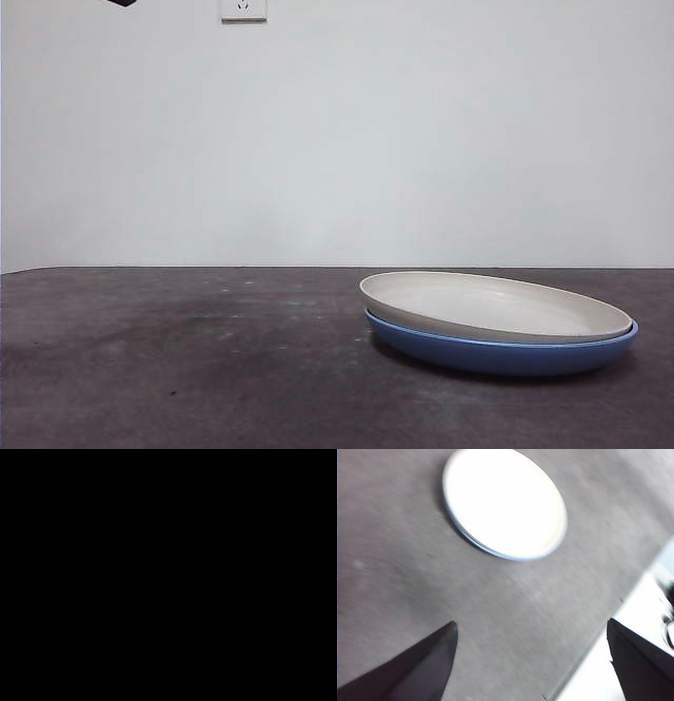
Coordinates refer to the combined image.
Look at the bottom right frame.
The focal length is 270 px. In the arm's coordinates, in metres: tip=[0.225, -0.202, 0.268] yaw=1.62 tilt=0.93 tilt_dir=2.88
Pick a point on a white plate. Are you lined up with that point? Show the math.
White plate: at (505, 499)
Going straight down, the gripper lands at: (456, 682)
Gap right in the image ~ 0.042 m
Gap up in the image ~ 0.281 m
Image right, in the arm's axes = (cos(yaw), sin(yaw)) = (cos(1.62), sin(1.62)) = (-0.049, 0.999)
Image up, in the arm's axes = (-sin(yaw), cos(yaw)) = (-0.999, -0.049)
Move = gap right * image right + gap up * image up = 0.042 * (-0.049, 0.999) + 0.281 * (-0.999, -0.049) = (-0.283, 0.028) m
Target = tip + move = (0.225, -0.202) + (-0.283, 0.028) = (-0.058, -0.174) m
Length of the move = sqrt((-0.283)**2 + 0.028**2) = 0.284 m
Lined up (within 0.02 m)? 0.284 >= 0.02, so no
